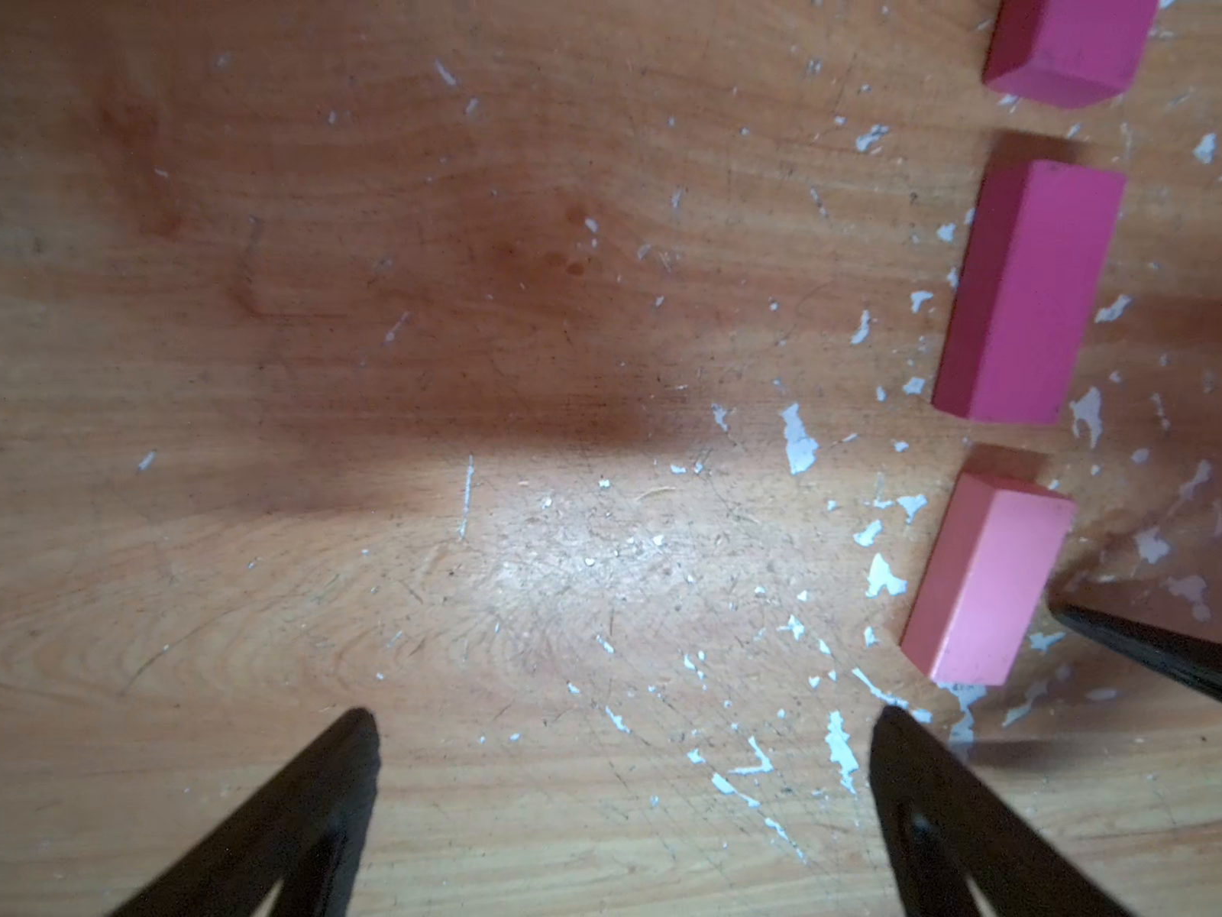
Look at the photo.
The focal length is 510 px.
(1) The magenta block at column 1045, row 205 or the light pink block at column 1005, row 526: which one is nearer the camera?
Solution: magenta block
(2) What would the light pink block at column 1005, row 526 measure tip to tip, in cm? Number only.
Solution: 6.3
